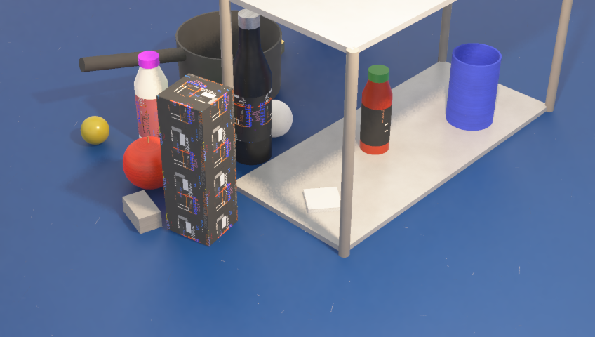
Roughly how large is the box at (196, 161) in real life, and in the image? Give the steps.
Physical span ≈ 22.3 cm
Opposite edges: (194, 75), (199, 242)
Span in the image = √((199 − 194)² + (242 − 75)²) = 167 px
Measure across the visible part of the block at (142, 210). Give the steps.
Physical span ≈ 3.7 cm
Opposite edges: (130, 220), (153, 203)
Span in the image = √((153 − 130)² + (220 − 203)²) = 29 px
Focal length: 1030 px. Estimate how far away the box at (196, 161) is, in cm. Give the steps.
Depth = focal length × physical span / span in the image = 1030 × 22.3 / 167 = 137.5 cm
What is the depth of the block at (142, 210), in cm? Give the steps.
Depth = focal length × physical span / span in the image = 1030 × 3.7 / 29 = 131.4 cm
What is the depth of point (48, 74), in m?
1.720
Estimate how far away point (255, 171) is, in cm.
148.1
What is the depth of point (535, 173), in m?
1.495
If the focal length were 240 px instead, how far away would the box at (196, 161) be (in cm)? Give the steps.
Depth = focal length × physical span / span in the image = 240 × 22.3 / 167 = 32.0 cm
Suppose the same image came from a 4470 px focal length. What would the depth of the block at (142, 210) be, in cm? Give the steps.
Depth = focal length × physical span / span in the image = 4470 × 3.7 / 29 = 570.3 cm
